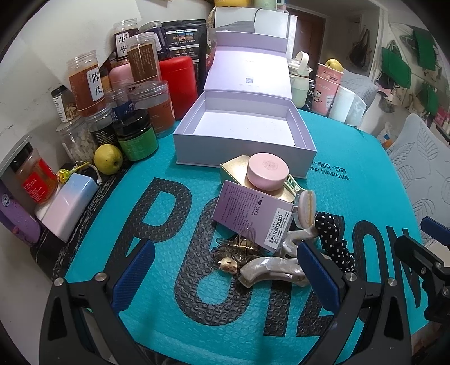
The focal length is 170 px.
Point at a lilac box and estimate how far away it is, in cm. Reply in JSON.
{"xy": [244, 209], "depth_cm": 18.2}
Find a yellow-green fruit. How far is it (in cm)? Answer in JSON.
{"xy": [108, 159], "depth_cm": 24.4}
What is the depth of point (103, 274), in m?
0.06
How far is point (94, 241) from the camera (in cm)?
18.6
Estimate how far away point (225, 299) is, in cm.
15.4
